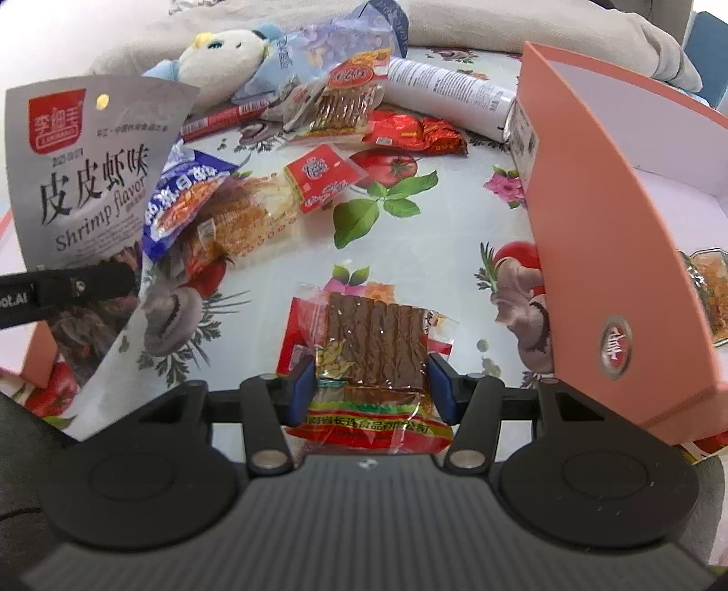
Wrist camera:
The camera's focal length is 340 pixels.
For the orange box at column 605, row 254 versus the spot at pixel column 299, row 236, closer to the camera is the orange box at column 605, row 254.
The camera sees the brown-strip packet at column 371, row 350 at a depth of 5.6 inches.
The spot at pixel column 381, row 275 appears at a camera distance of 9.0 inches.
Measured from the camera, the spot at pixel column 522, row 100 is 10.0 inches away.
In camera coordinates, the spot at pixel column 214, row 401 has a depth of 3.2 inches.
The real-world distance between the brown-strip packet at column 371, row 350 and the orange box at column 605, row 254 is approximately 4.6 inches.
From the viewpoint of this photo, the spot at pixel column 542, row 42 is 17.8 inches away.
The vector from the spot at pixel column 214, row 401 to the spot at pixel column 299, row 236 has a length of 7.3 inches.
